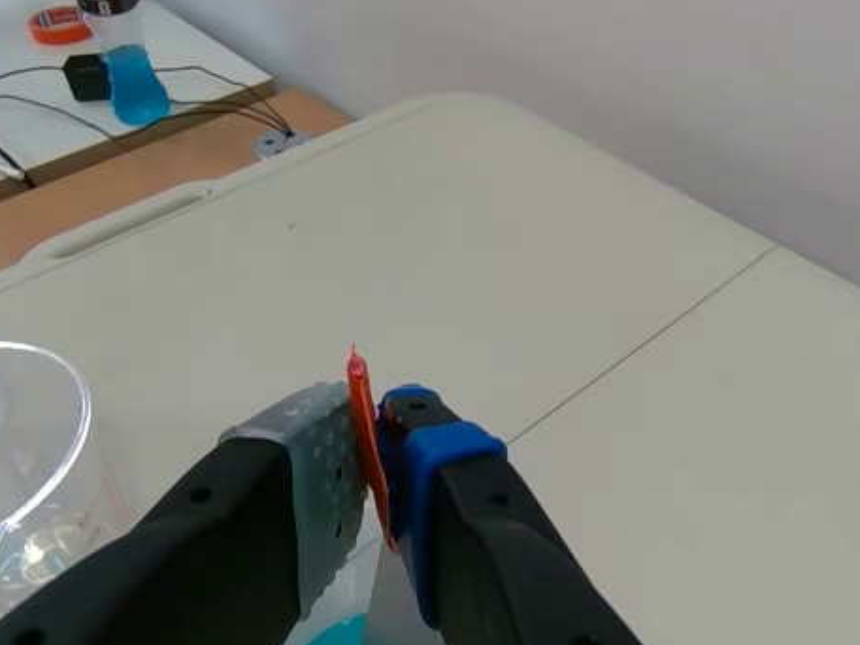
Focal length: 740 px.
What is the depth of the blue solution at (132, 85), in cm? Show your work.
Actual size ~ 5.8 cm
Edges: (112, 92), (157, 77)
Size in pixels = sqrt((157 - 112)**2 + (92 - 77)**2) = 47 px
Distance from the camera = focal length * actual size / size in pixels = 740 * 5.8 / 47 = 91.3 cm
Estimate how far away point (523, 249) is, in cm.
42.0
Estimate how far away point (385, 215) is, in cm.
44.2
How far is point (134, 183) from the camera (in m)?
0.850
